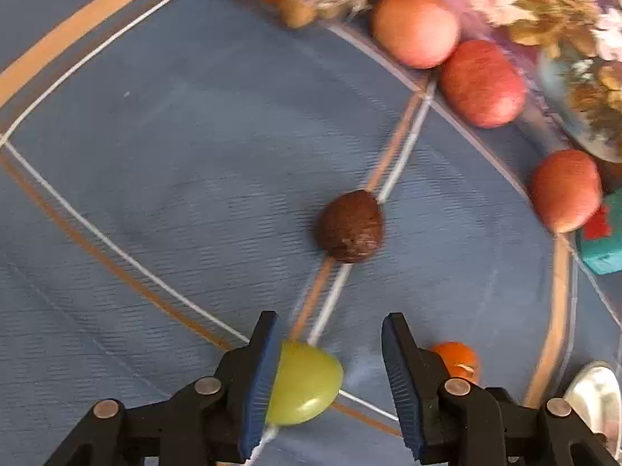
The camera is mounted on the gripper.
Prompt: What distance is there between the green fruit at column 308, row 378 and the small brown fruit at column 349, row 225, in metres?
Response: Close to 0.071 m.

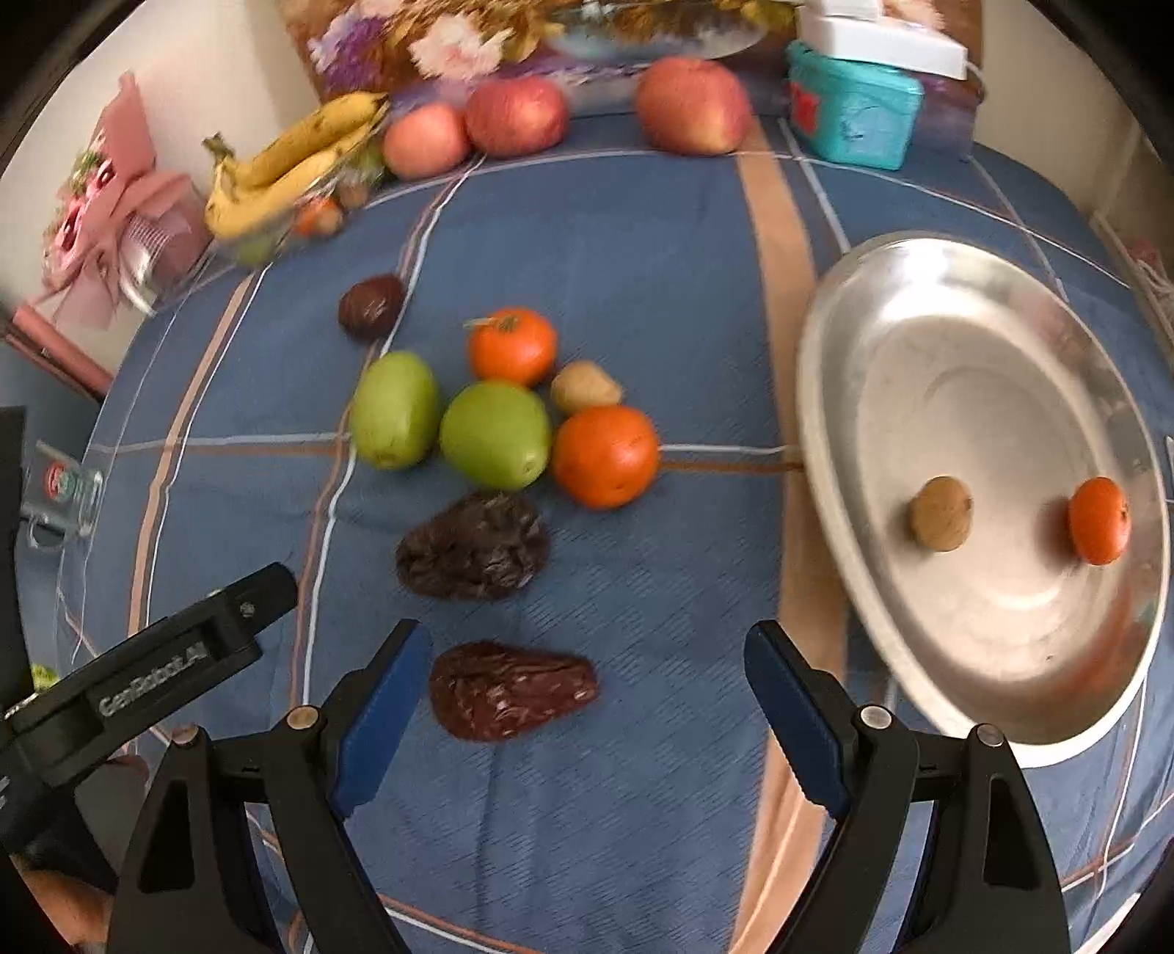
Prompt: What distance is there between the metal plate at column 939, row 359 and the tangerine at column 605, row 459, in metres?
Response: Close to 0.161 m.

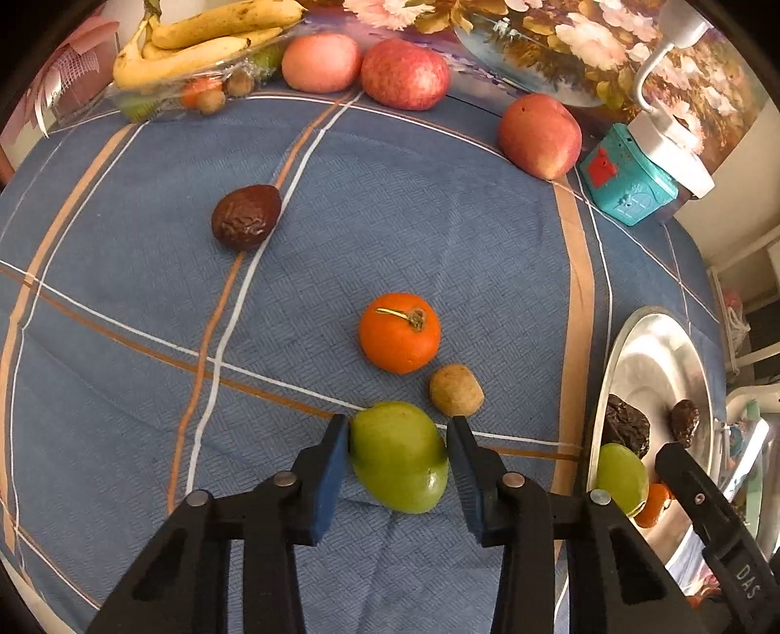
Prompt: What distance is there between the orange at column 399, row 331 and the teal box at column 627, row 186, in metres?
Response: Close to 0.262 m.

